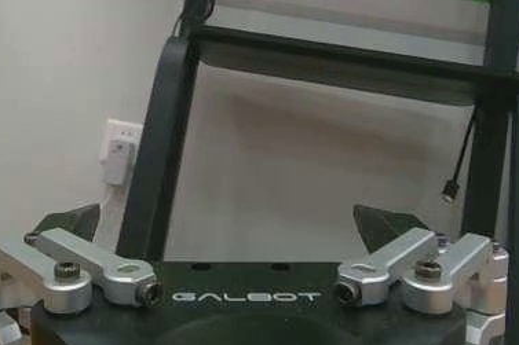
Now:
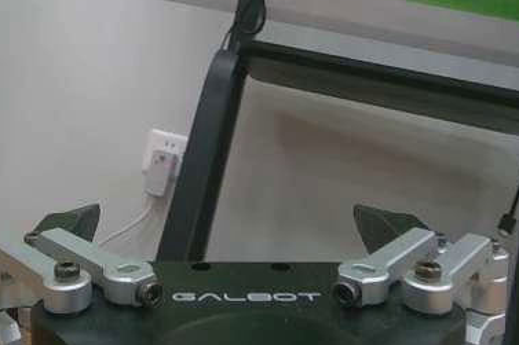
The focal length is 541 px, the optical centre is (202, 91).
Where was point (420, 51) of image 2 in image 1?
[365, 30]
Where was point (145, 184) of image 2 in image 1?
[103, 174]
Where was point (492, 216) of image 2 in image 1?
[436, 184]
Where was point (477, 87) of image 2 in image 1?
[416, 60]
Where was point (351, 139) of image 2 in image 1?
[303, 118]
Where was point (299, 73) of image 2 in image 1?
[249, 56]
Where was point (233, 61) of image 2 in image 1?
[184, 47]
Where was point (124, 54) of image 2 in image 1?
[76, 45]
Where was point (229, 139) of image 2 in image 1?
[184, 124]
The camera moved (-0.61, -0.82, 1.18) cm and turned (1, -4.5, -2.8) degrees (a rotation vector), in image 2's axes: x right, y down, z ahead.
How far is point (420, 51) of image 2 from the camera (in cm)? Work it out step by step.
Match in image 1: (365, 30)
Lens distortion: small
Corrected for the turn = (365, 30) rotated by (-1, 4.5, 2.8) degrees = (415, 47)
Shift in x = 415 - 420 = -5 px, too small to triangulate
Depth ≈ 97.5 cm
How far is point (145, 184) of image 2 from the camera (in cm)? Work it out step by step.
Match in image 1: (103, 174)
Lens distortion: small
Corrected for the turn = (103, 174) rotated by (-1, 4.5, 2.8) degrees = (142, 179)
Shift in y = 179 - 184 = -5 px, too small to triangulate
Depth ≈ 102.3 cm
